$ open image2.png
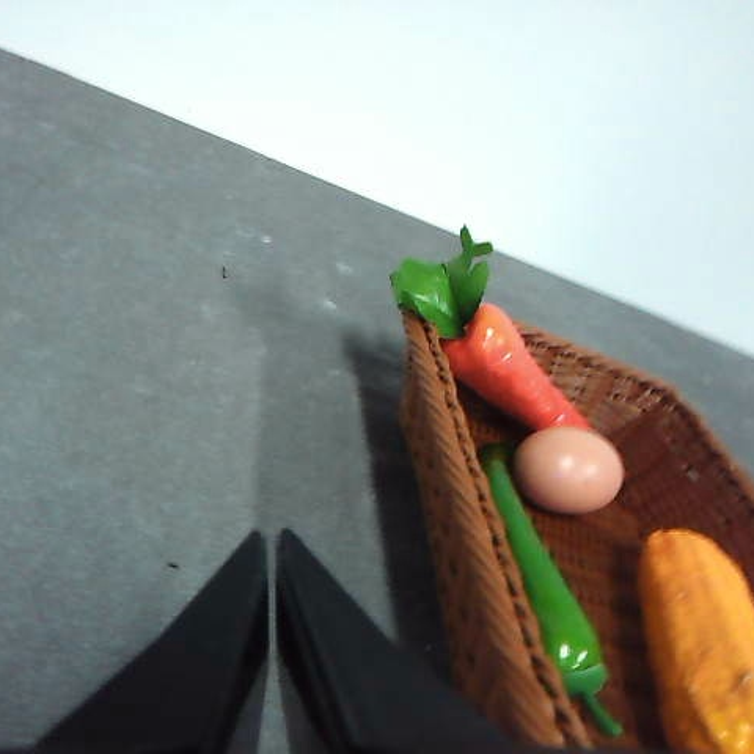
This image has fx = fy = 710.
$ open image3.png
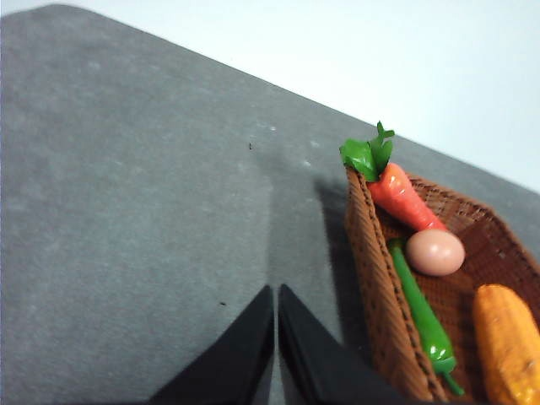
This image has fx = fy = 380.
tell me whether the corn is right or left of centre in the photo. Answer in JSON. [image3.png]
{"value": "right"}
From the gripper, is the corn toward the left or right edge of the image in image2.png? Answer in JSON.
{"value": "right"}
